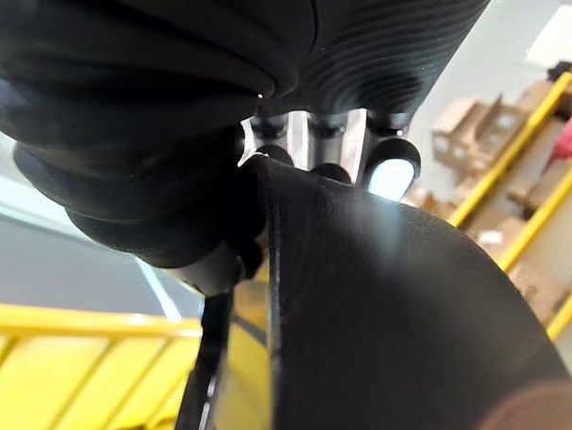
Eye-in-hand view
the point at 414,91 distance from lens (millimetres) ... 95
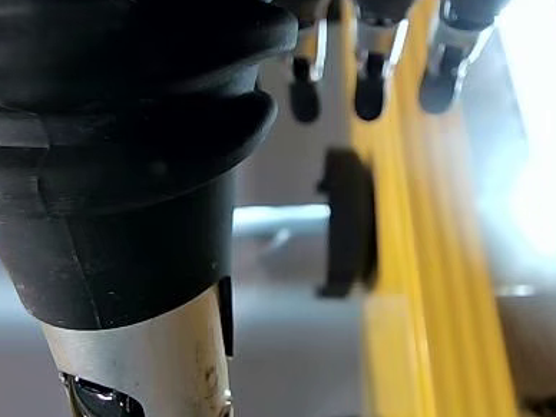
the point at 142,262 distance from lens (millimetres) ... 67
